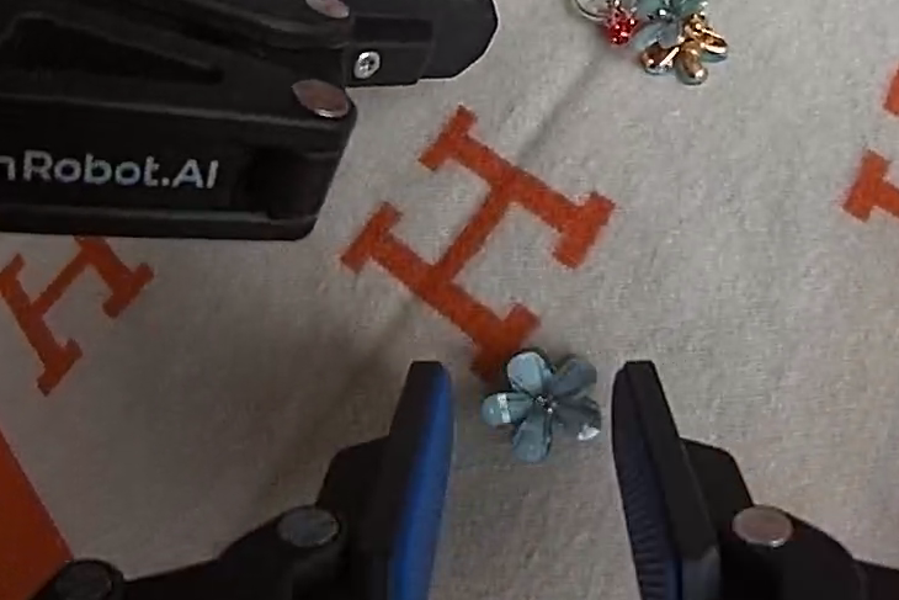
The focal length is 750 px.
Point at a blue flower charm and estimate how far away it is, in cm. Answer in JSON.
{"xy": [542, 404], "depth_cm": 13.7}
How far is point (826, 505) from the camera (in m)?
0.121
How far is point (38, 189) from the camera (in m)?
0.068
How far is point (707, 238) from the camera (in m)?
0.149
